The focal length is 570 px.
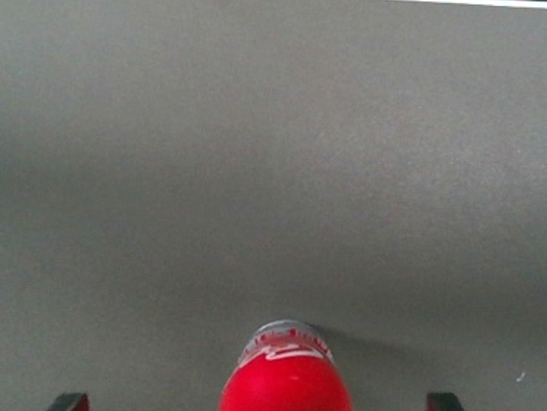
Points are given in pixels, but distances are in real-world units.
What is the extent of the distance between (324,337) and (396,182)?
0.10m

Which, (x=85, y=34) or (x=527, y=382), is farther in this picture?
(x=85, y=34)

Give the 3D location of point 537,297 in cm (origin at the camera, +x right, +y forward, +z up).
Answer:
(15.2, 32.2, -5.3)

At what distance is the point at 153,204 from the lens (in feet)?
1.08

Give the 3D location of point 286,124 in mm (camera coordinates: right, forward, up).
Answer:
(7, 334, 47)

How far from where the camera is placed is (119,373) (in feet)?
1.06

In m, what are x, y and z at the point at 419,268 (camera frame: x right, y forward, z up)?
(0.084, 0.325, -0.036)

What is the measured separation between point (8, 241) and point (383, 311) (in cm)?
21.9

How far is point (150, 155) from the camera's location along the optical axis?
1.094 feet

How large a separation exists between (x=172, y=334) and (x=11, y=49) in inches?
7.63

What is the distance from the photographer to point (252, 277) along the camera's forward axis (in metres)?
0.33

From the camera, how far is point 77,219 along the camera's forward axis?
0.33 m

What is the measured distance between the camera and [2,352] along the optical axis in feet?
1.06

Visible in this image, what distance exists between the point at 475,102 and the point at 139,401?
0.849 feet

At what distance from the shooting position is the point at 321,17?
0.34 metres

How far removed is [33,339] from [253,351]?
14.3 centimetres

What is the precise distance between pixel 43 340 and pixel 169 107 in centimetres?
15.2

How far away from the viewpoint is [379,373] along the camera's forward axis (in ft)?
1.05

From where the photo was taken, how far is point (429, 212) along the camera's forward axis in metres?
0.33

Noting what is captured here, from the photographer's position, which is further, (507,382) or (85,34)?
(85,34)
